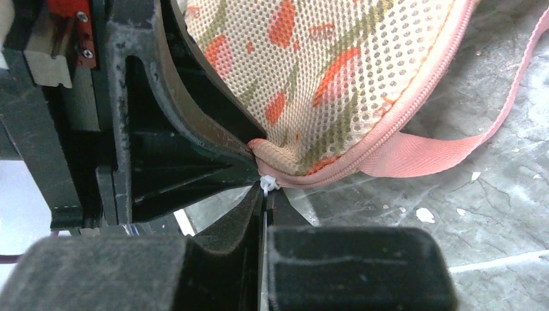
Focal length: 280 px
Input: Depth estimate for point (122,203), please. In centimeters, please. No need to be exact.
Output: 11 cm
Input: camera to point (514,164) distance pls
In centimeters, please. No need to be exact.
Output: 12 cm
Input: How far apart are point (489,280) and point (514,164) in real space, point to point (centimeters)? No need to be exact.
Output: 5 cm
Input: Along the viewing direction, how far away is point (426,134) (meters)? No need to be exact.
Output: 0.14 m
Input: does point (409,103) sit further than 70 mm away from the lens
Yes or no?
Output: yes
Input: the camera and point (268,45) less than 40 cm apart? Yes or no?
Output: yes
